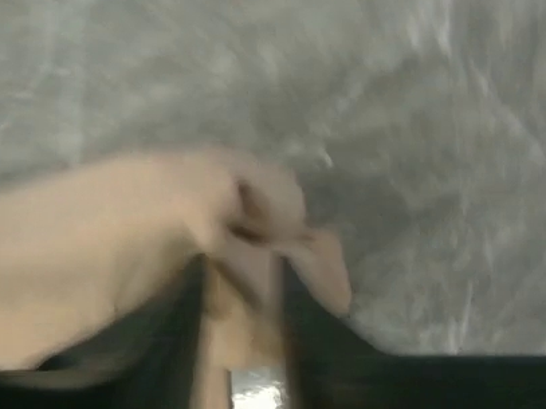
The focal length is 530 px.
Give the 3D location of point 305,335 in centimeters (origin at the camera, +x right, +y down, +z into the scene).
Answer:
(0.5, 2.2, 8.8)

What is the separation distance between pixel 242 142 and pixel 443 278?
0.133m

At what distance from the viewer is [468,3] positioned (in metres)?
0.283

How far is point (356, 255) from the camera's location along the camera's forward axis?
288mm

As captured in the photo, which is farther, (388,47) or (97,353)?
(388,47)

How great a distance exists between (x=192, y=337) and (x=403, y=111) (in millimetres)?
205

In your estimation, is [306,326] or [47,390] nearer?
[47,390]

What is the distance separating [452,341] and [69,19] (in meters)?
0.293

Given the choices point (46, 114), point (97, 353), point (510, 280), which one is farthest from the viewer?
point (46, 114)

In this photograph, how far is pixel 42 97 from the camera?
32.3 cm

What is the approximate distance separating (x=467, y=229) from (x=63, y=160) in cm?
23.8

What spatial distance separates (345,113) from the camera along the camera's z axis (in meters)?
0.292

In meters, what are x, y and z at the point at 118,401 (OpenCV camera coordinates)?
(-0.018, 0.023, 0.062)

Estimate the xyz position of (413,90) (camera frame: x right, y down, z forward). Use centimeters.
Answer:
(7.6, -6.2, 28.6)

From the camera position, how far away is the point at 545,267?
0.894 ft

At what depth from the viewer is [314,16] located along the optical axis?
0.974 feet

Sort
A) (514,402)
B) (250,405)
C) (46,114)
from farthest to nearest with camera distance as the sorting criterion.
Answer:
(46,114) > (250,405) > (514,402)

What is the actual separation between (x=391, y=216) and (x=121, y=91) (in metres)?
0.174

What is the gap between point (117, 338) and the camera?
0.284 ft

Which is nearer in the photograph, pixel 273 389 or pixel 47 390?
pixel 47 390

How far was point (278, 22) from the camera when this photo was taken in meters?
0.300

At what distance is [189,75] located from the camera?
308 mm

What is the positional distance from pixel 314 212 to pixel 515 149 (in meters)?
0.110
